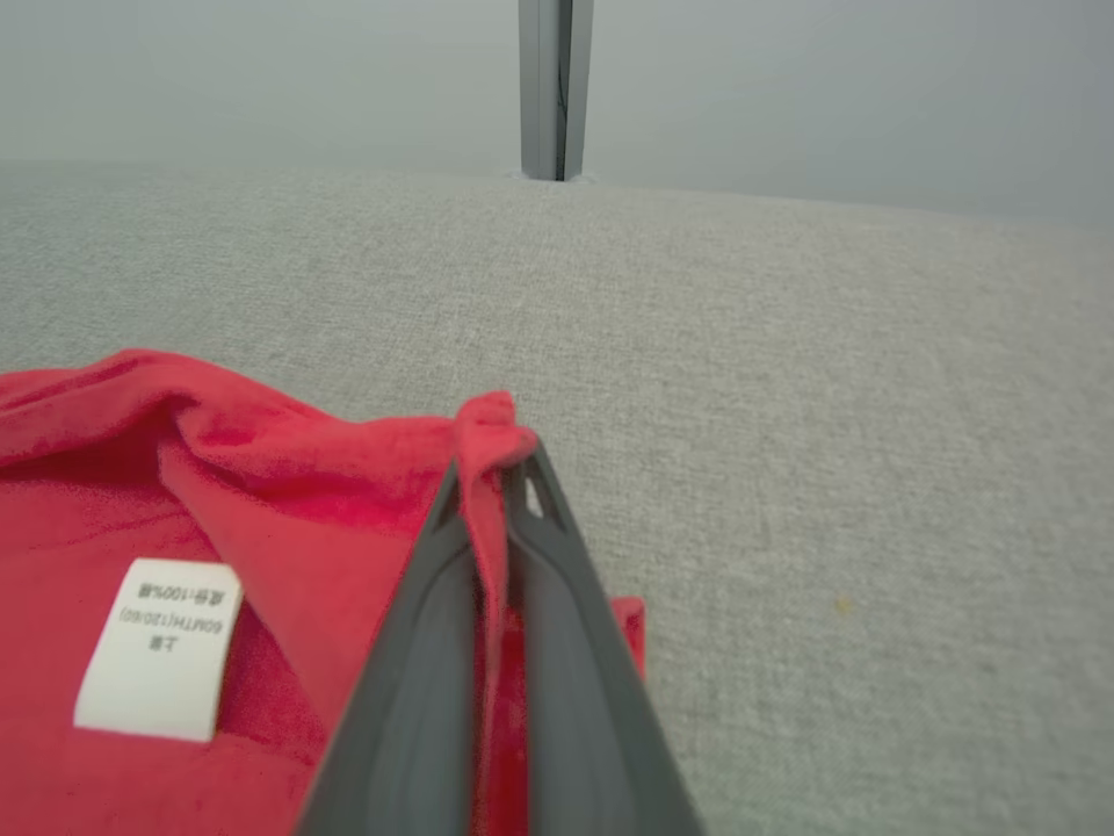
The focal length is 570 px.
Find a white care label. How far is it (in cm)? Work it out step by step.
Position in the image: (151, 686)
Edges: (142, 733), (177, 561)
Apparent size = √((177 - 142)² + (733 - 561)²) = 176 px
True size ≈ 3.1 cm
Distance = focal length × true size / apparent size = 570 × 3.1 / 176 = 10.0 cm
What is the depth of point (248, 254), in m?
0.241
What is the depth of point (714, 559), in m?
0.132
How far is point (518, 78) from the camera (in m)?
0.535
